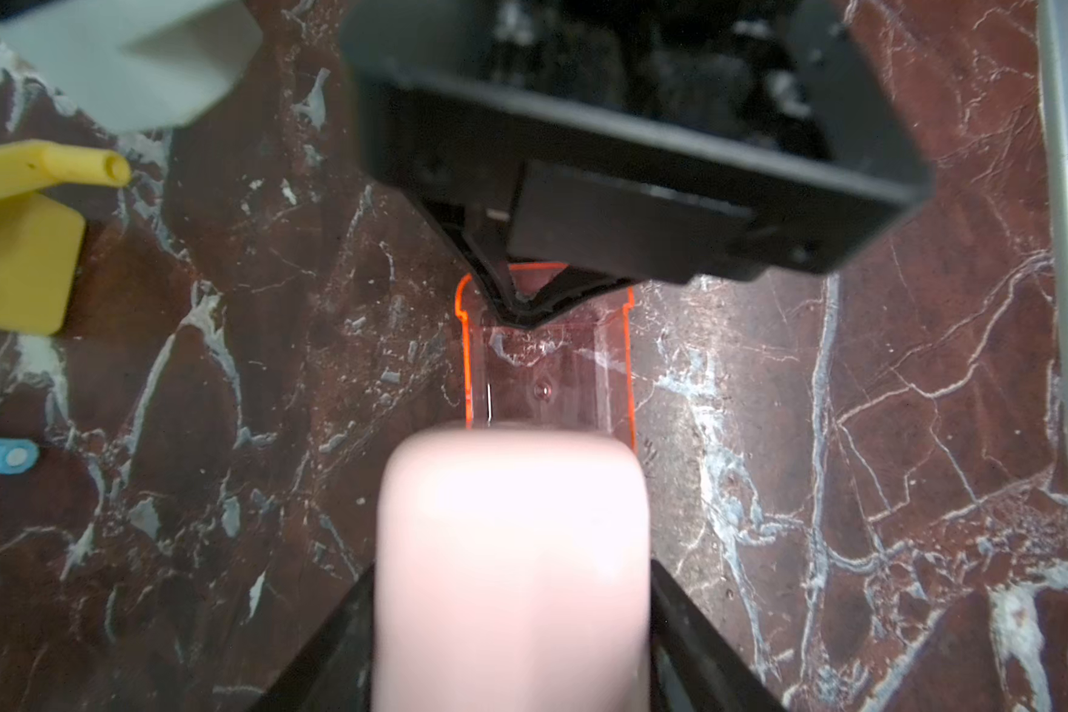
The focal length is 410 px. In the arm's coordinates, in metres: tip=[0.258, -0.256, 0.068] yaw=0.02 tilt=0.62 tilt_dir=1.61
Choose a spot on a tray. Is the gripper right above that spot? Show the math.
Tray: pixel (546, 376)
Going straight down, the gripper lands at: (514, 576)
Offset right in the image ≈ 0.011 m
Offset up in the image ≈ 0.048 m
Image right, in the arm's axes = (cos(yaw), sin(yaw)) = (cos(0.02), sin(0.02)) = (1.000, 0.020)
Image up, in the arm's axes = (-sin(yaw), cos(yaw)) = (-0.020, 1.000)
Move = offset right · image right + offset up · image up = 0.011 · (1.000, 0.020) + 0.048 · (-0.020, 1.000) = (0.010, 0.048) m
Target = tip + move = (0.258, -0.256) + (0.010, 0.048) = (0.268, -0.208) m
Distance to move = √(0.010² + 0.048²) = 0.049 m
Lined up (within 0.02 m)? 0.049 ≥ 0.02, so no
